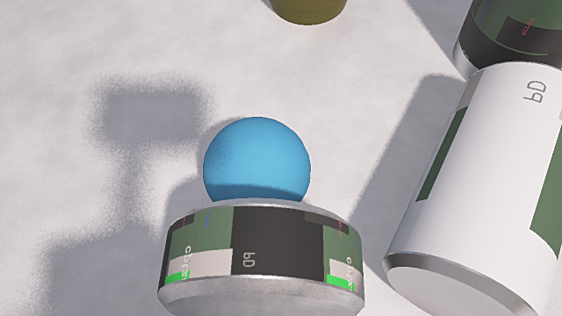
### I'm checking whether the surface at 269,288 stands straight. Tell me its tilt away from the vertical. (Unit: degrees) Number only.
44

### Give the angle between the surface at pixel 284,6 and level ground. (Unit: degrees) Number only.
79

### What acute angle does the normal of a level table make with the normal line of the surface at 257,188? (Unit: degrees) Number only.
48

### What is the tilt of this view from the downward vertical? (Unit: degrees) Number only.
30

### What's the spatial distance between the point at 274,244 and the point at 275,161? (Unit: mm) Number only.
60

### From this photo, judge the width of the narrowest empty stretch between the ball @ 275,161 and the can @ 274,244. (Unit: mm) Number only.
12

